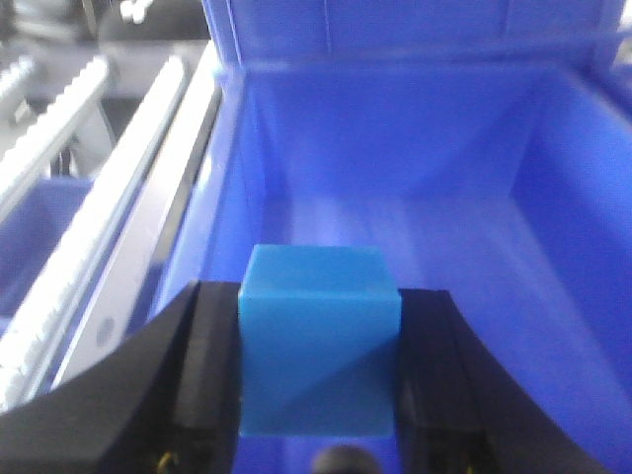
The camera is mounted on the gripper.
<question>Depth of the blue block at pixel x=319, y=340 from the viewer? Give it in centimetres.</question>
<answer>Roughly 10.2 cm.</answer>
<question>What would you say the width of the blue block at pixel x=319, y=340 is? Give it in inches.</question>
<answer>Roughly 1.3 in.</answer>
